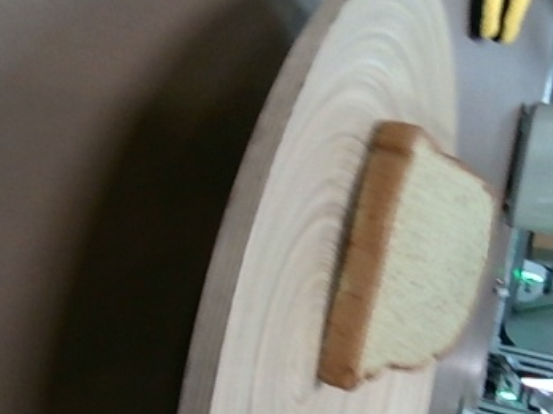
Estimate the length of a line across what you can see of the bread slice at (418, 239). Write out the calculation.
Actual span ≈ 10.2 cm
Opposite edges: (389, 364), (440, 151)
Apparent span = √((440 - 389)² + (364 - 151)²) = 219 px
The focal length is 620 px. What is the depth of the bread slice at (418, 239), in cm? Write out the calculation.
Depth = focal length × actual span / apparent span = 620 × 10.2 / 219 = 28.9 cm
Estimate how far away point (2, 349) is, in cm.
12.7
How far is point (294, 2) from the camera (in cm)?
21.5
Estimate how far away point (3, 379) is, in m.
0.13
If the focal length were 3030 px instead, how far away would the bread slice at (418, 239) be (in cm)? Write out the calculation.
Depth = focal length × actual span / apparent span = 3030 × 10.2 / 219 = 141.1 cm
